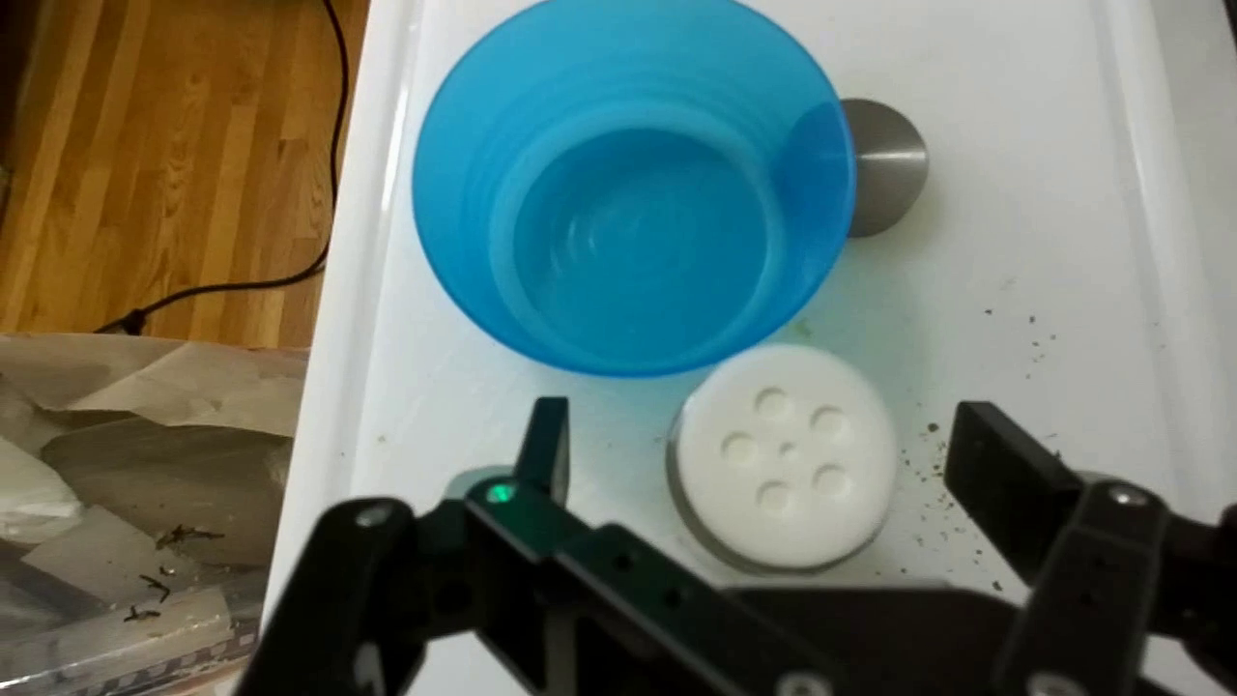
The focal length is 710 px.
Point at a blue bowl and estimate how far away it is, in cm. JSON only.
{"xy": [633, 167], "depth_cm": 23.8}
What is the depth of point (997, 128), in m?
0.24
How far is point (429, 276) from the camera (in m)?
0.24
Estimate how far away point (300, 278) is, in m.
1.35
